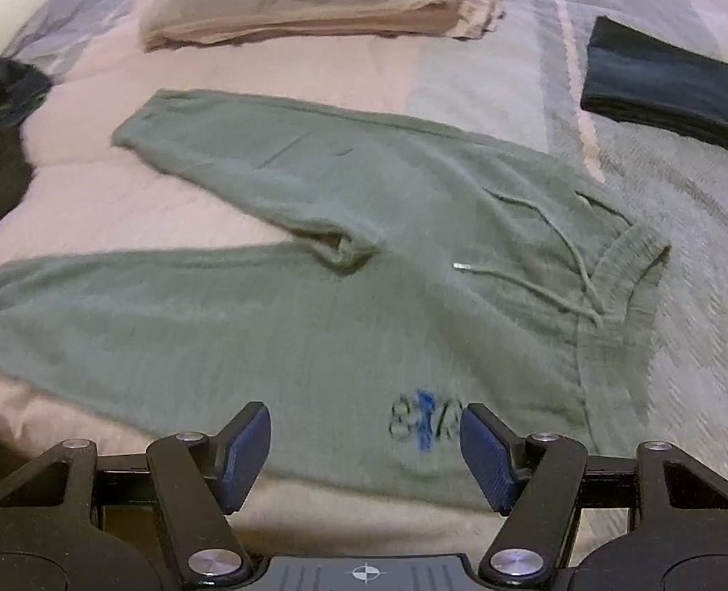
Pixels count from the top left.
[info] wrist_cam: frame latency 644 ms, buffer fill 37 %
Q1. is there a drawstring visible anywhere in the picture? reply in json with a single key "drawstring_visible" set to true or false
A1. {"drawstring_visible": true}

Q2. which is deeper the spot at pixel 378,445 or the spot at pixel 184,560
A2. the spot at pixel 378,445

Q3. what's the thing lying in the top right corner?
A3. it's a folded piece of dark fabric.

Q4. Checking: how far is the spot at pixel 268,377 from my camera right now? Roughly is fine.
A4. 19 inches

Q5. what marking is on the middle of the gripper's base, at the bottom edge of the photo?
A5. a small quartered circle with a crosshair

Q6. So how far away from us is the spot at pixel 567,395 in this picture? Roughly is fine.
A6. 17 inches

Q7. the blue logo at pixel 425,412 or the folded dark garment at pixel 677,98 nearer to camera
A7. the blue logo

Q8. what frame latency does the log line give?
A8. the frame latency is 644 ms.

